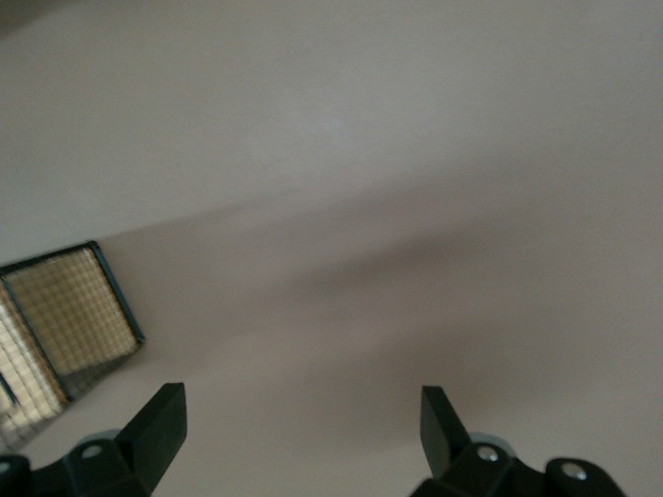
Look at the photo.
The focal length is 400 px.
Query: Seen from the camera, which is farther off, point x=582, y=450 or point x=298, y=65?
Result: Point x=582, y=450.
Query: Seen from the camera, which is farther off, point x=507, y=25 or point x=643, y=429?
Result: Point x=643, y=429.
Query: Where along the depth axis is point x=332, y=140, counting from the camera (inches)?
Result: About 19.3 inches.
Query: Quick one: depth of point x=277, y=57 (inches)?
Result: About 18.7 inches.
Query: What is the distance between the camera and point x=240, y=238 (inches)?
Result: About 20.7 inches.
